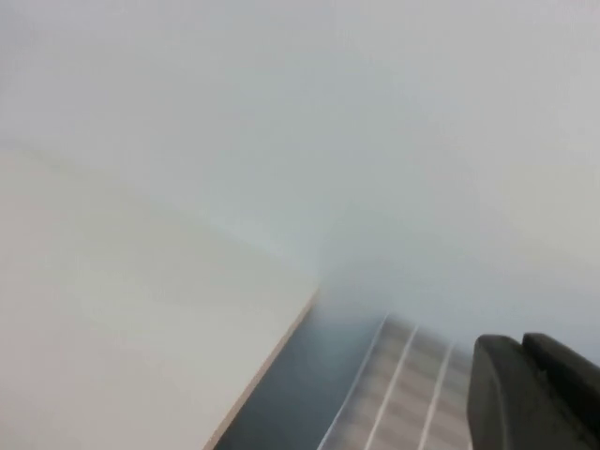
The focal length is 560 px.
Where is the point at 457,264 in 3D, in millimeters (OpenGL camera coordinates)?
(197, -48, -713)

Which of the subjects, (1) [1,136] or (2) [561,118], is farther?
(1) [1,136]

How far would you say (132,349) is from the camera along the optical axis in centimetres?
56.4

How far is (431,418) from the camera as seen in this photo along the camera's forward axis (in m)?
0.59

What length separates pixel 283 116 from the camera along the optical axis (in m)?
0.71

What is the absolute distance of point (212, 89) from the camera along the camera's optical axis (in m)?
0.71

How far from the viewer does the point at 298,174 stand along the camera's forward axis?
735mm

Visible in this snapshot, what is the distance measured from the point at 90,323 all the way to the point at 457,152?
446 mm

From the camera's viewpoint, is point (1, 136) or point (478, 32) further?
point (1, 136)

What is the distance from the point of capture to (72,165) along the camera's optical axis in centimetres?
80.5

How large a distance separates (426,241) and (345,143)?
0.529 feet

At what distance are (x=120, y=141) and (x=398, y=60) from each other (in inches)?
15.75

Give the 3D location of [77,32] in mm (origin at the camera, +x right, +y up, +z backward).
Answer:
(-290, 253, -734)

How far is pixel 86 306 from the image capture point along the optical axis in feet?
1.98

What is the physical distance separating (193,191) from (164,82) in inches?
6.10

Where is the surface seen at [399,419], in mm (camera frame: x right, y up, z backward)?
(102, -199, -583)

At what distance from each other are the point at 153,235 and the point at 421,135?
0.37 m

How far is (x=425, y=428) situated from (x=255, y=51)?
0.46 meters

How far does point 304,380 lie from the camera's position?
34.25 inches

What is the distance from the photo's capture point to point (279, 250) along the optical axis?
2.563 ft
